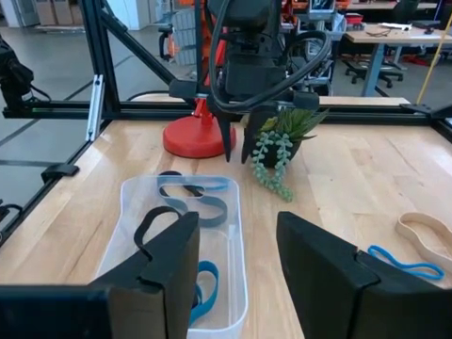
**How far laterally do the gripper fingers have to travel to be aligned with the green artificial plant at (x=282, y=141)? Measure in inches.**
right by 4.2 inches

**The bin at (x=236, y=234): how far in front of the fingers, along the direction the hand points? Measure in inches.**
9.8 inches

**So how far away from us is the green artificial plant at (x=282, y=141) in this picture? Measure in inches.**
18.9 inches

**For the gripper to line up with the bin at (x=236, y=234), what vertical move in the tool frame is needed? Measure in inches.**
down by 6.3 inches

